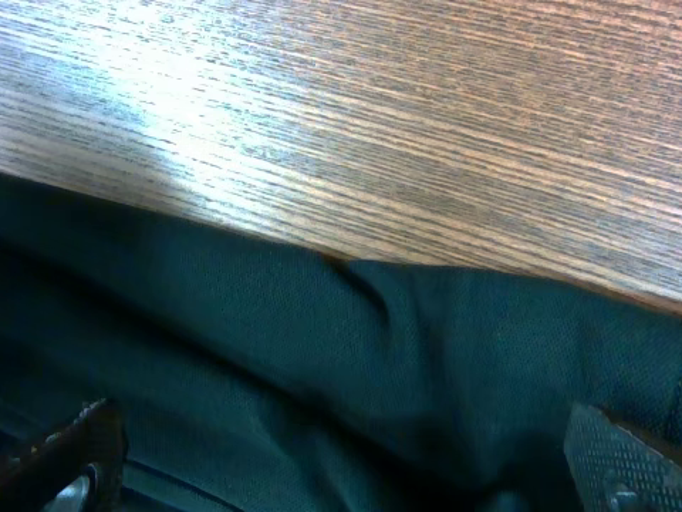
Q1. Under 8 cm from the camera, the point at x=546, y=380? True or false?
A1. false

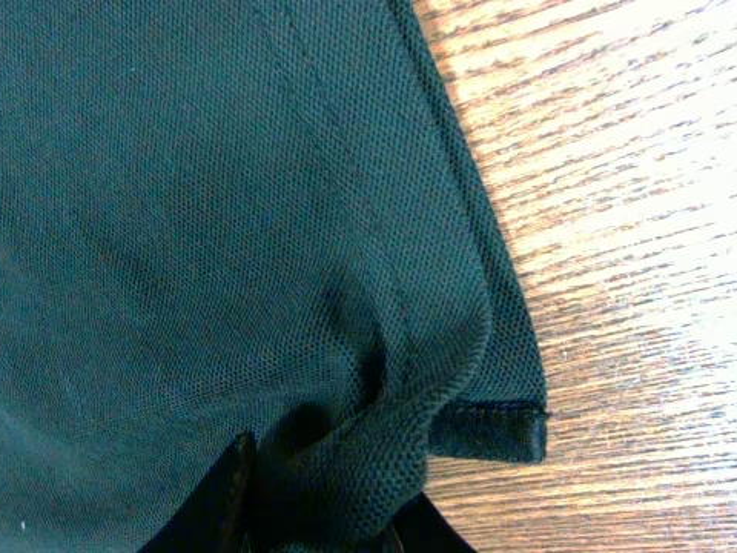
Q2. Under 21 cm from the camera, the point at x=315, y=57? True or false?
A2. true

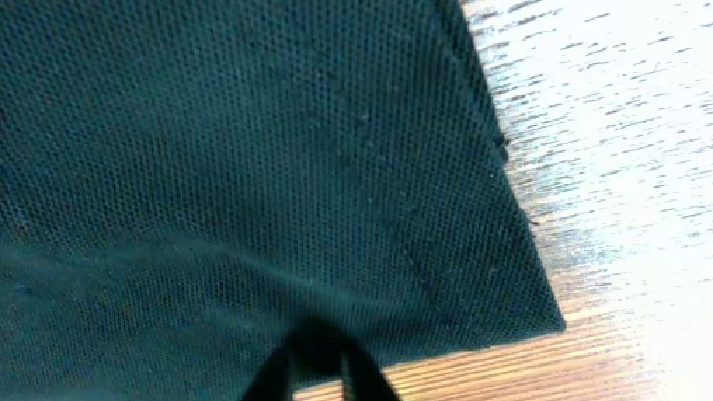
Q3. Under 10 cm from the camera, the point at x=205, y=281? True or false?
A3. true

